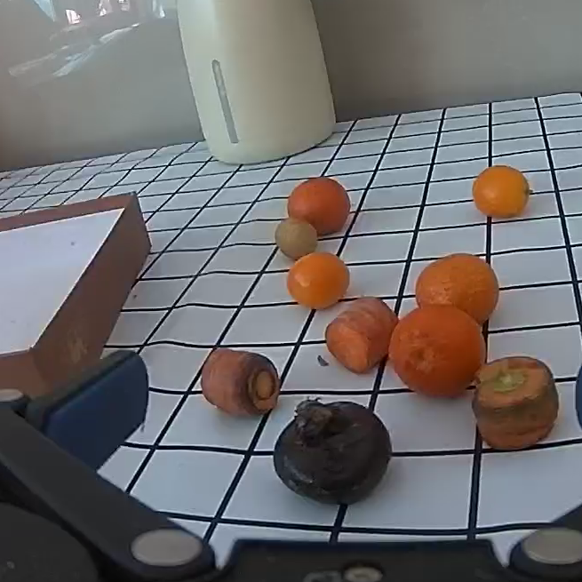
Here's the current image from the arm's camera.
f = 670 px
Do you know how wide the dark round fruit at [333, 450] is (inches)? ~1.6 in
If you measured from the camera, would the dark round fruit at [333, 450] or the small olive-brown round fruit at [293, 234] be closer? the dark round fruit
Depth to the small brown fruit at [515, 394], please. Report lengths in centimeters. ~23.4 cm
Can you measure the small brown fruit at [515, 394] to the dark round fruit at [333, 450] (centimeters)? ~6.9 cm
